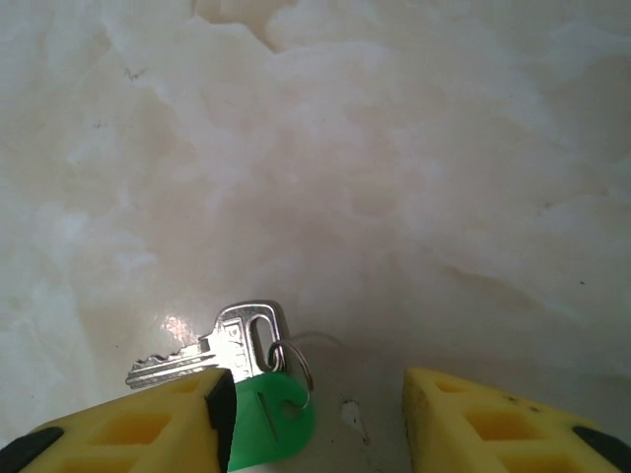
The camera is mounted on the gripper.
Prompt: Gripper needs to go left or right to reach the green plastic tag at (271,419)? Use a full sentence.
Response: To line up with the green plastic tag at (271,419), the gripper must shift left.

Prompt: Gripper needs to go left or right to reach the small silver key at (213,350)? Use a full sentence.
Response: To line up with the small silver key at (213,350), the gripper must shift left.

